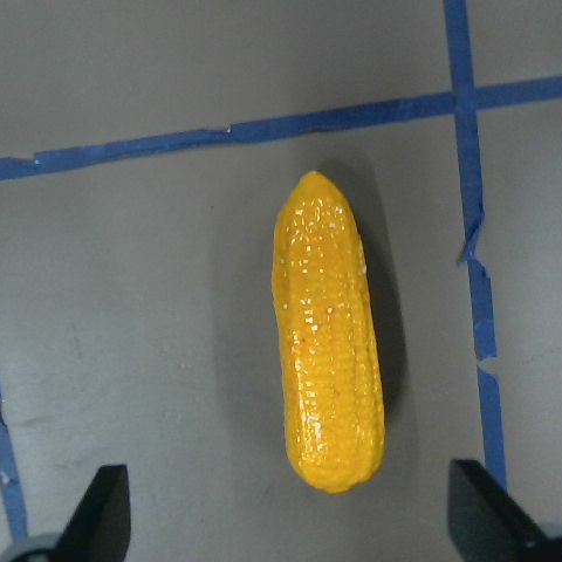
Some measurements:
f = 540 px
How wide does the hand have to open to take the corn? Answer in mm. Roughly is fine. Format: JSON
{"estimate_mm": 39}
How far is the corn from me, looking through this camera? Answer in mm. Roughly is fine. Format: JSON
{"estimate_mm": 220}
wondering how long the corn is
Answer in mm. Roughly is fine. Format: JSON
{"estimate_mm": 133}
